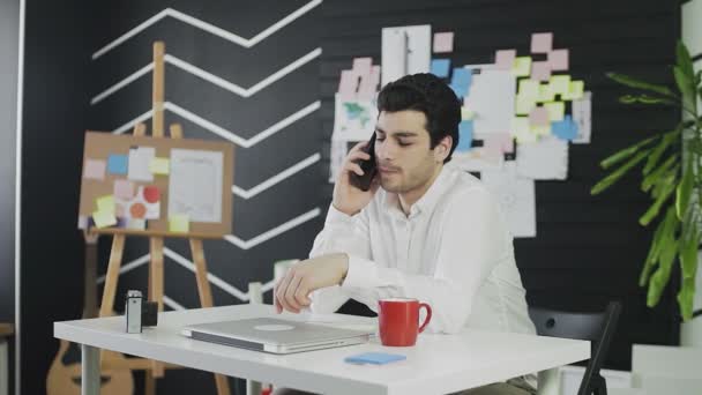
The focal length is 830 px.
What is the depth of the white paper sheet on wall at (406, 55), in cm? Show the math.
Opposite edges: (385, 27), (385, 85)
Actual size ≈ 25.4 cm
Apparent size = 85 − 27 = 58 px
Depth = focal length × actual size ÷ apparent size = 830 × 25.4 ÷ 58 = 363.5 cm
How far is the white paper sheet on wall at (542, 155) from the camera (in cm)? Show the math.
Opposite edges: (515, 158), (568, 158)
Actual size ≈ 21.1 cm
Apparent size = 568 − 515 = 53 px
Depth = focal length × actual size ÷ apparent size = 830 × 21.1 ÷ 53 = 330.4 cm
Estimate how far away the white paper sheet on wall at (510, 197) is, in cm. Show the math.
Opposite edges: (493, 165), (534, 236)
Actual size ≈ 33.3 cm
Apparent size = √((534 − 493)² + (236 − 165)²) = 82 px
Depth = focal length × actual size ÷ apparent size = 830 × 33.3 ÷ 82 = 337.1 cm
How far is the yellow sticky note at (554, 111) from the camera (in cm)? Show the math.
Opposite edges: (543, 107), (565, 107)
Actual size ≈ 8.8 cm
Apparent size = 565 − 543 = 22 px
Depth = focal length × actual size ÷ apparent size = 830 × 8.8 ÷ 22 = 332.0 cm
